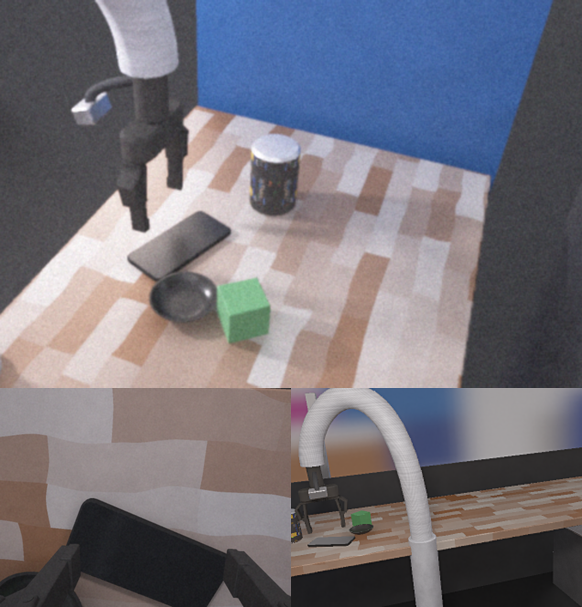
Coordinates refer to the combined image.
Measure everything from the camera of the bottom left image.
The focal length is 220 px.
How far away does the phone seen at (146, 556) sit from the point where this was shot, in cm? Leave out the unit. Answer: 20.2
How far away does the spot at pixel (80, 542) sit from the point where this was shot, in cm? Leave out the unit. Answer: 20.0
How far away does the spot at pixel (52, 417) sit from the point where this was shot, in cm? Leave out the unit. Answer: 17.9
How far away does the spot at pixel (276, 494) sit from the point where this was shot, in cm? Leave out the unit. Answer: 19.3
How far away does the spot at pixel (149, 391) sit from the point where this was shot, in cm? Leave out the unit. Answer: 17.3
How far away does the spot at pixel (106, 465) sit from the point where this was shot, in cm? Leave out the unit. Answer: 18.9
